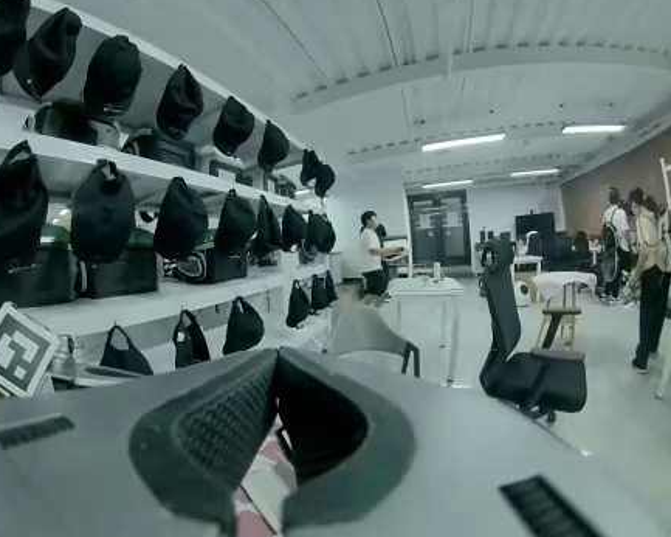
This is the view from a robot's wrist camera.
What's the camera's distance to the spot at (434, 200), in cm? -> 450.9 cm.
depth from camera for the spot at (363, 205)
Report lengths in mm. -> The spot at (363, 205) sits about 4620 mm away.
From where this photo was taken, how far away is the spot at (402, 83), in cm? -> Roughly 186.4 cm from the viewpoint.
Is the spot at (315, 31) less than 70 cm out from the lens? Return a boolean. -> False
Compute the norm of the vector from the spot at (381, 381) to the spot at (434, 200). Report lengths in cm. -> I get 501.7 cm.
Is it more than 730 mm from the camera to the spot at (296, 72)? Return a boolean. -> True
